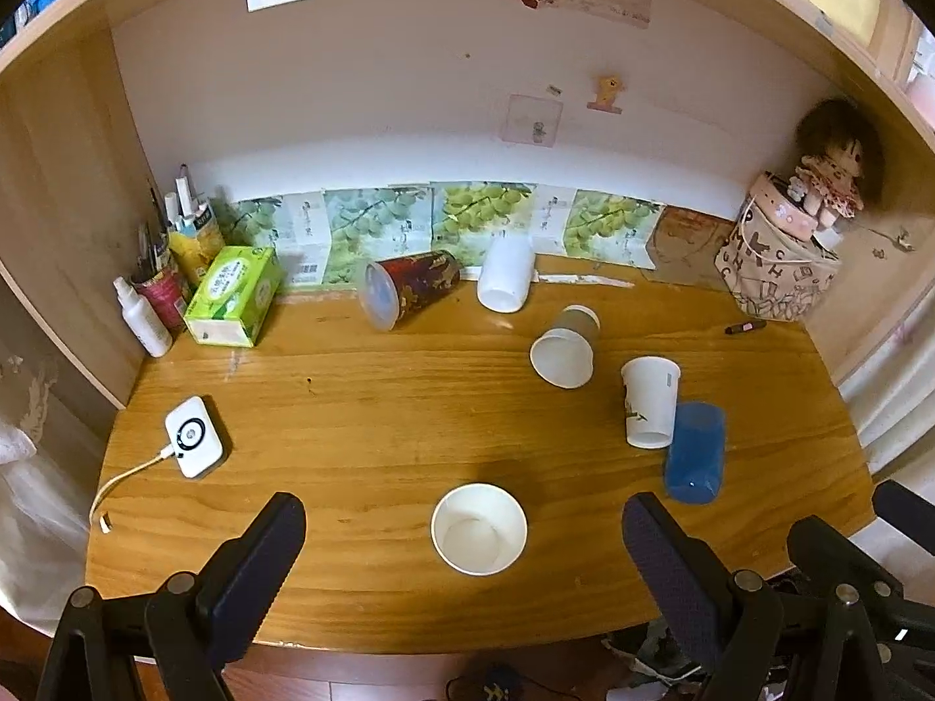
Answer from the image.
Turning the photo upside down by spinning it 180 degrees, on which side would the white printed cup at <649, 403> appear, left or right? Format: JSON Answer: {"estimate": "left"}
Viewed from the camera, which direction does the white paper cup at <480, 528> move if it trades places with the white printed cup at <649, 403>: right or left? Format: JSON Answer: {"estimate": "right"}
If the aim is to nudge the brown-sleeved cup at <565, 356> so it ends up nearer the dark red cup at <409, 287>, should the gripper contact the brown-sleeved cup at <565, 356> on its right or left side from the camera's perspective? Format: JSON Answer: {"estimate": "right"}
Pulling a string tight with the blue plastic cup at <695, 452> as the anchor and the white paper cup at <480, 528> as the far end, which way does it stretch in the image, right or left? Format: JSON Answer: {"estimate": "left"}
Suppose the brown-sleeved cup at <565, 356> leans over sideways onto the dark red cup at <409, 287>. Which side of the brown-sleeved cup at <565, 356> should be propped, left or right, camera's view? Format: JSON Answer: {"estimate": "left"}
The green tissue box at <233, 296> sits toward which compass direction, east or west, if this photo was taken with the camera level and looking north? Format: JSON Answer: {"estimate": "west"}
